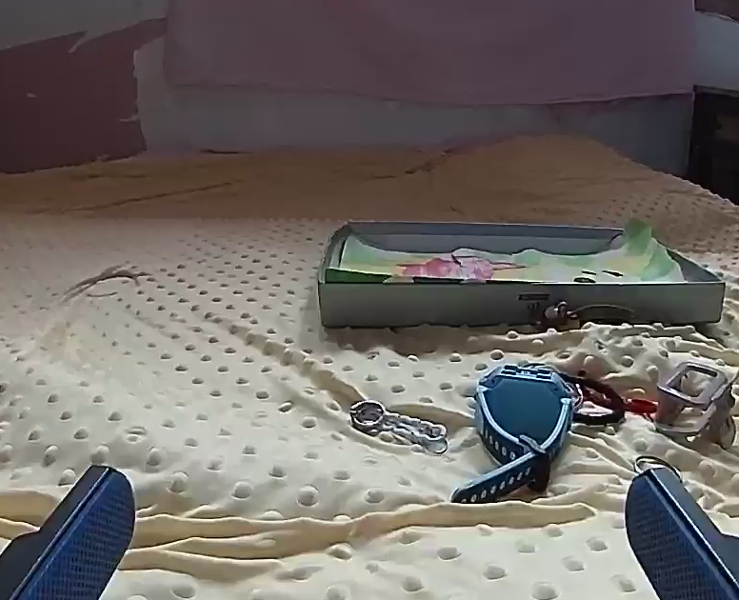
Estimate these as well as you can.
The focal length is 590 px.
### The spot at pixel (34, 347) vs the spot at pixel (734, 193), which is nearer the lens?
the spot at pixel (34, 347)

### Measure the straight-line distance from the spot at pixel (734, 193) to the spot at pixel (186, 177).
1.29 m

### Distance of the spot at pixel (729, 524) from camera < 0.1 m? Yes or no?
no

### Pick the nearer of the spot at pixel (706, 45) and the spot at pixel (380, 259).
the spot at pixel (380, 259)

